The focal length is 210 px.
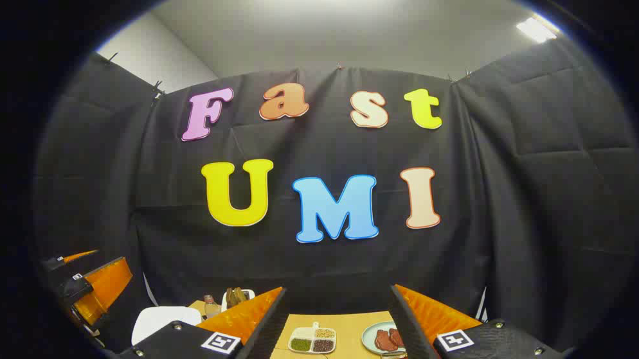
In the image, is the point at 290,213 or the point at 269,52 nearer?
the point at 290,213

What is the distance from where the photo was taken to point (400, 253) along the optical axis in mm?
787

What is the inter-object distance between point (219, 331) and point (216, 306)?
0.620 metres

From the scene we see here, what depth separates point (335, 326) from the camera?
574 millimetres

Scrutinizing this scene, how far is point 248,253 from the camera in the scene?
784 millimetres

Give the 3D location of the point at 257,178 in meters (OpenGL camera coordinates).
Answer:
(-0.260, 0.007, -0.844)

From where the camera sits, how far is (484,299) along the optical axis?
1.991ft

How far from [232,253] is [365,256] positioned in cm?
57.1

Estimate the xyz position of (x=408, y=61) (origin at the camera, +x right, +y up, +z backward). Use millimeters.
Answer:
(924, 1529, -1801)

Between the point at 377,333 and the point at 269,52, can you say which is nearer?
the point at 377,333

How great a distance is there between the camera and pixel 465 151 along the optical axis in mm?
877

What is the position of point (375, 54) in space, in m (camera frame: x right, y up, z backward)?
(0.539, 1.554, -1.785)

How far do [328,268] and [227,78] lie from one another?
1271 millimetres

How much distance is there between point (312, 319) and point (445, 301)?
2.111 ft

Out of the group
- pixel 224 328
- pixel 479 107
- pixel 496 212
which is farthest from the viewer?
pixel 479 107

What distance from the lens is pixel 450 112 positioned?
97.0 centimetres

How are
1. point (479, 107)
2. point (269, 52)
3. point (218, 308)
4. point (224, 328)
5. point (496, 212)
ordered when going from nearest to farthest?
point (224, 328) < point (218, 308) < point (496, 212) < point (479, 107) < point (269, 52)

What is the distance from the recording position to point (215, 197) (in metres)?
0.820

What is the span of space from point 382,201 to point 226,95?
1.006 metres

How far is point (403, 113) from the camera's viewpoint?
3.149 ft

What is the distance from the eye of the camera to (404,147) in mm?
911

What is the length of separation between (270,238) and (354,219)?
35.7 centimetres

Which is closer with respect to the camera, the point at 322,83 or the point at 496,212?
the point at 496,212
